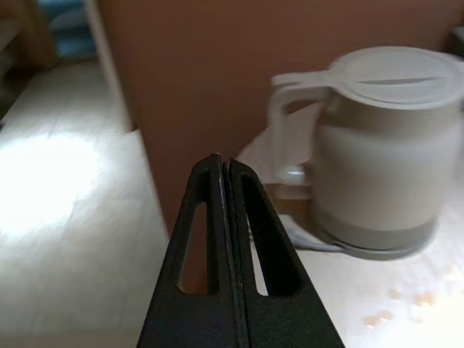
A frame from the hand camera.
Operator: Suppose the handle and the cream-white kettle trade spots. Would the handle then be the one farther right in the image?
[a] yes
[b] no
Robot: [a] yes
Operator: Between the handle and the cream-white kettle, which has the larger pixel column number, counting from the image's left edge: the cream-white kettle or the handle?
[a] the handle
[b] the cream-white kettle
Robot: [b] the cream-white kettle
